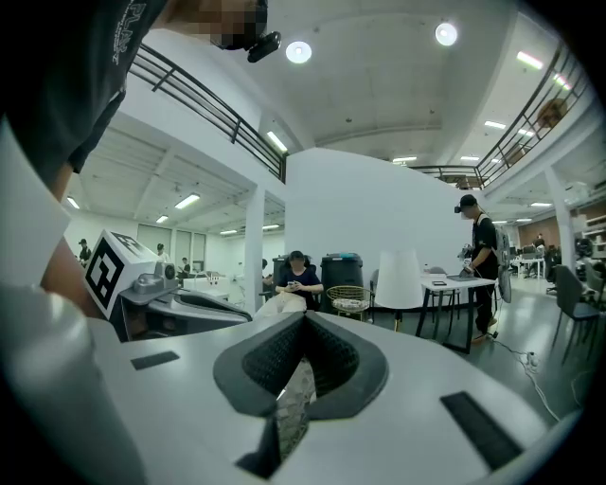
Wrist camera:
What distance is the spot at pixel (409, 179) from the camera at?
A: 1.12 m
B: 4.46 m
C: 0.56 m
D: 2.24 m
D
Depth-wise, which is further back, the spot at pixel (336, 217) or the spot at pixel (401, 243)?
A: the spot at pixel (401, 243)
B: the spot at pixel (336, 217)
B
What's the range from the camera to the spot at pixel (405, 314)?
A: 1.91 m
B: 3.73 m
A
